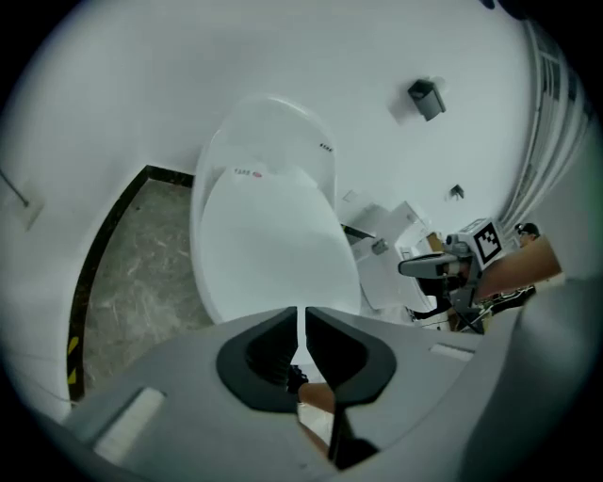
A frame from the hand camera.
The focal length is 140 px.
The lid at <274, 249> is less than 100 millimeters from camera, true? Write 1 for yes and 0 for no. 0
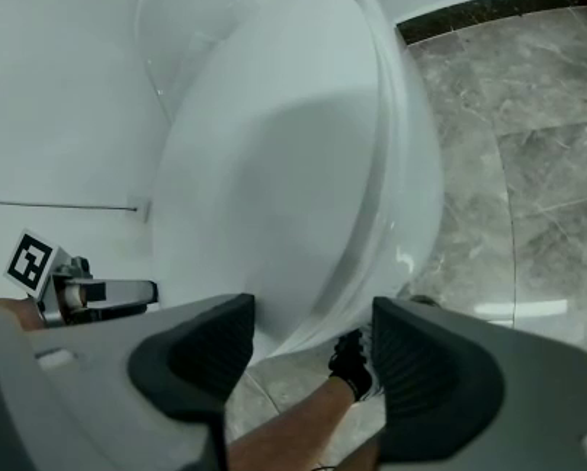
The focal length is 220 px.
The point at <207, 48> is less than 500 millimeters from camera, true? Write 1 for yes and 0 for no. 1
